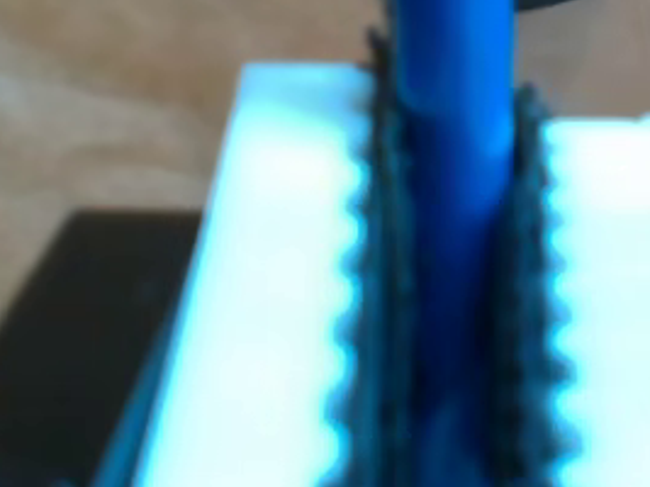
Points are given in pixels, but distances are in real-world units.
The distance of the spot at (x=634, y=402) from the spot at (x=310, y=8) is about 11.6 cm.
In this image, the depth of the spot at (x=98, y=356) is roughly 8.6 cm.
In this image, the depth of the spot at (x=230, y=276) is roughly 9.0 cm.
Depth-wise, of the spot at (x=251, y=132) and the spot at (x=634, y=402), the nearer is the spot at (x=634, y=402).
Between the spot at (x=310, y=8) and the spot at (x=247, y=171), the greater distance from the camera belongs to the spot at (x=310, y=8).
